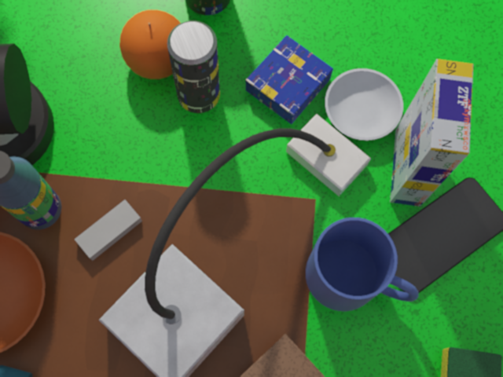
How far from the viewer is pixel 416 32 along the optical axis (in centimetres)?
87.7

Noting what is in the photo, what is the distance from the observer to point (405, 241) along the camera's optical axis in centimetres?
78.4

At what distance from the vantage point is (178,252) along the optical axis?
0.73 meters

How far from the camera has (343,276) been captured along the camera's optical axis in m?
0.77

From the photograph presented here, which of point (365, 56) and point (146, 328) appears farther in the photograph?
point (365, 56)

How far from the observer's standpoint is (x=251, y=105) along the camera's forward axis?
84.1 cm

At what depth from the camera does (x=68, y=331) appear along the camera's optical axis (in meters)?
0.75

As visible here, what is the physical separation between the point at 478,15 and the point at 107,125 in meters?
0.50

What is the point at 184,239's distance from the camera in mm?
787

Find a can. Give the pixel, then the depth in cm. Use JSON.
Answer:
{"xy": [195, 65], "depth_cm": 71.4}

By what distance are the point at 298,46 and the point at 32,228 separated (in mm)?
385

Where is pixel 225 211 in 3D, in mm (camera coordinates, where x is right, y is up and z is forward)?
(-30, -27, 798)

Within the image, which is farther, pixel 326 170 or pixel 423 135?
pixel 326 170

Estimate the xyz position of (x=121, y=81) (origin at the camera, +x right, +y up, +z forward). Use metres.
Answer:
(-0.163, 0.135, 0.848)

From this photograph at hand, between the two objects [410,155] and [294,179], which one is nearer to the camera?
[410,155]

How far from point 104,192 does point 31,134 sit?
0.354 feet

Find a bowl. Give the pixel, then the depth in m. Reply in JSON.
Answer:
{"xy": [364, 104], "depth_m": 0.840}

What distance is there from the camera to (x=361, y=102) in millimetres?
841

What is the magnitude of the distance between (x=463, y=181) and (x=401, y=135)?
95mm
